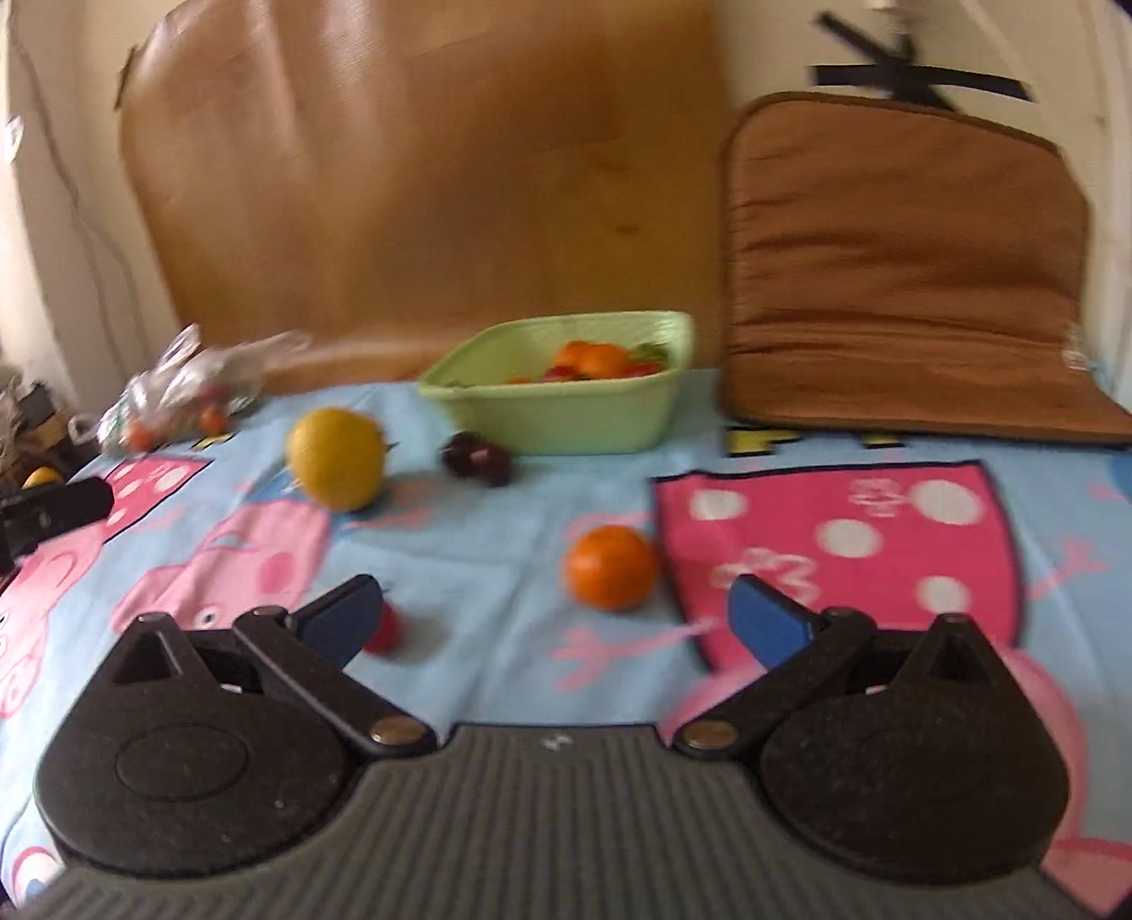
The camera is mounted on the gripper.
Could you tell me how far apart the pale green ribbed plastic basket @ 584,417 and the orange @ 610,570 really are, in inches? I get 4.8 in.
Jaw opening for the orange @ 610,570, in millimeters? My estimate is 38 mm.
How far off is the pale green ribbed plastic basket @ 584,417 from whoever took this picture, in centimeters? About 30.7 cm from the camera.
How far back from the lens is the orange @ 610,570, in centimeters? That's 20.4 cm.
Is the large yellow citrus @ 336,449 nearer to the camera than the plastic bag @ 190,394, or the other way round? Should be the large yellow citrus.
